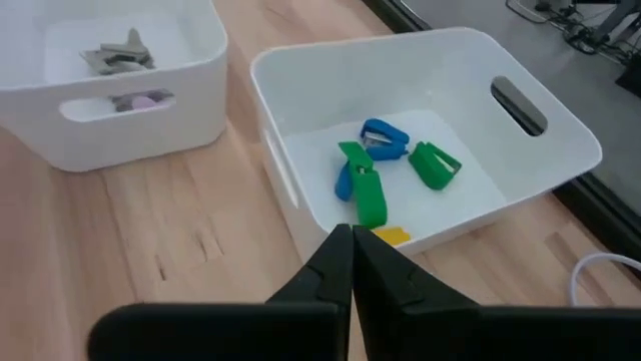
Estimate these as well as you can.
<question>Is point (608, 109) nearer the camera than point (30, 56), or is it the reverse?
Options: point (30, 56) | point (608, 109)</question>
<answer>point (30, 56)</answer>
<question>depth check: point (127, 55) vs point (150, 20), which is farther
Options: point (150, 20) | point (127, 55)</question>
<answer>point (150, 20)</answer>
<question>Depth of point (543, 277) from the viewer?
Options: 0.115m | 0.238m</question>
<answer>0.238m</answer>
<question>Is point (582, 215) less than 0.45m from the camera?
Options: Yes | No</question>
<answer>Yes</answer>
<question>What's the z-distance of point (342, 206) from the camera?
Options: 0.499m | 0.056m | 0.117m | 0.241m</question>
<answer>0.241m</answer>
